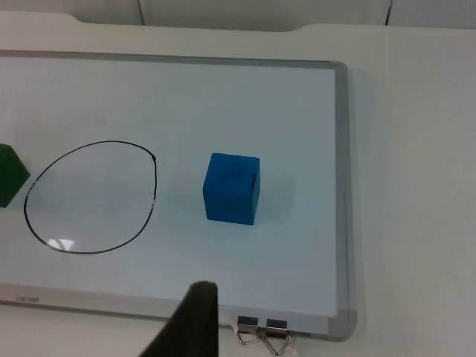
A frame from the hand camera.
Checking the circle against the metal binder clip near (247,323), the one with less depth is the metal binder clip.
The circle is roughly 5.7 inches across.
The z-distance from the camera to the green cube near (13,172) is 19.6 inches.
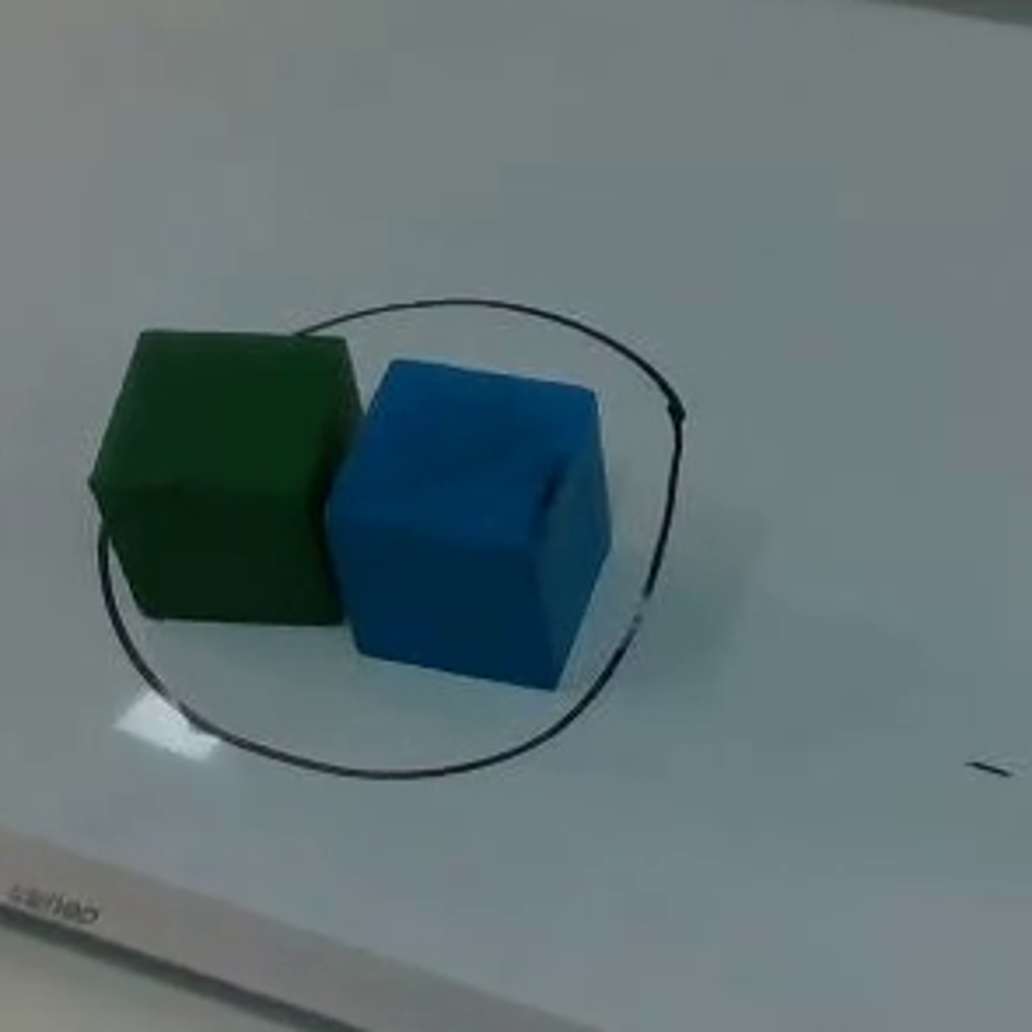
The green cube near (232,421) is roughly 2.1 inches across.
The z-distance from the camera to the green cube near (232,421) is 18.9 inches.
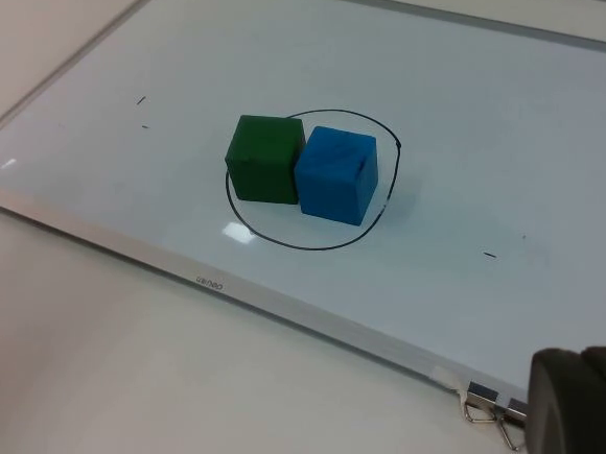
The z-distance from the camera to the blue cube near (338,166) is 18.1 inches.
